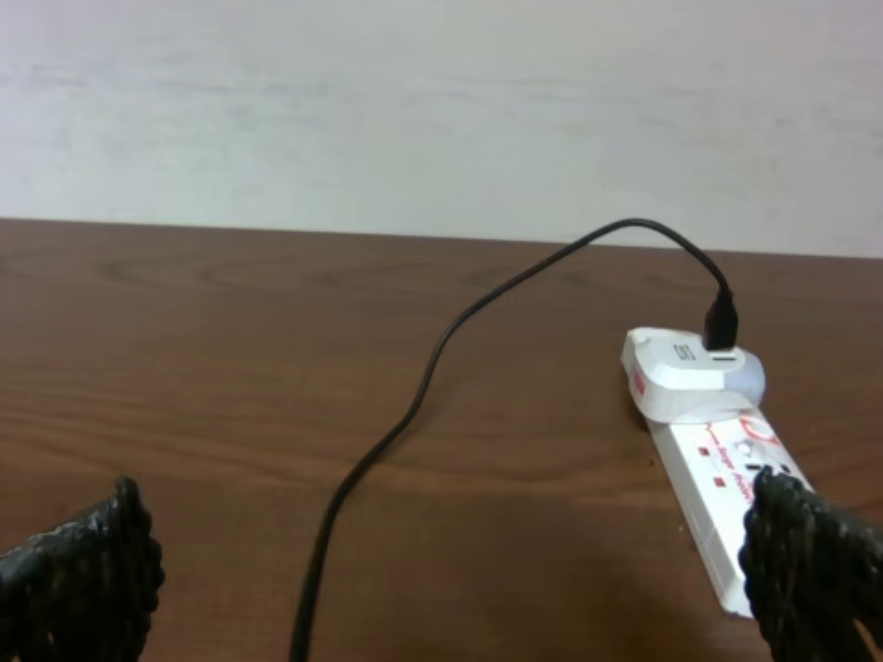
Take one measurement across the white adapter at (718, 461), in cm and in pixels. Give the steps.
Physical span ≈ 6.5 cm
Opposite edges: (672, 481), (777, 437)
Apparent span = √((777 - 672)² + (481 - 437)²) = 114 px
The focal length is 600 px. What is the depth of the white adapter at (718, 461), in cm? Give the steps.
Depth = focal length × physical span / apparent span = 600 × 6.5 / 114 = 34.2 cm
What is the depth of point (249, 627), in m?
0.250
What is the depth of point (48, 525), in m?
0.294
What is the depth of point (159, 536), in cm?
28.9
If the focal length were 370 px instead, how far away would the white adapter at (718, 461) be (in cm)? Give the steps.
Depth = focal length × physical span / apparent span = 370 × 6.5 / 114 = 21.1 cm
